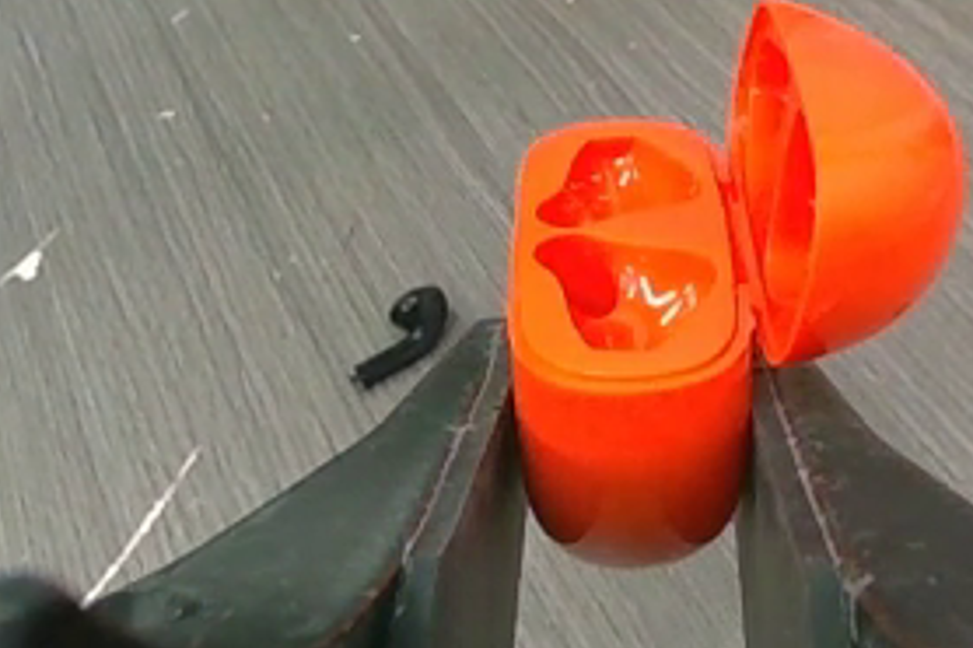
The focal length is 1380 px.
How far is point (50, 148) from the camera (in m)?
0.429
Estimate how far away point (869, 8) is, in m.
0.443
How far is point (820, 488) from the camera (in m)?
0.096
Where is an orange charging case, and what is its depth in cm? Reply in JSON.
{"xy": [673, 257], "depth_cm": 12.0}
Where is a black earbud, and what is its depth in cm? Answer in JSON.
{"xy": [425, 313], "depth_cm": 35.1}
